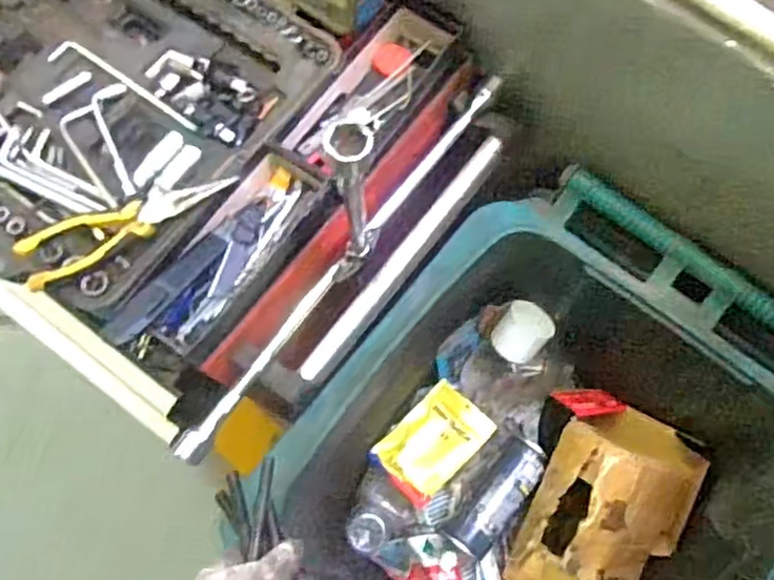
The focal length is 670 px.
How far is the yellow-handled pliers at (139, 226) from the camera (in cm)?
59.9
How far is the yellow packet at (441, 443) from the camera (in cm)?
88.5
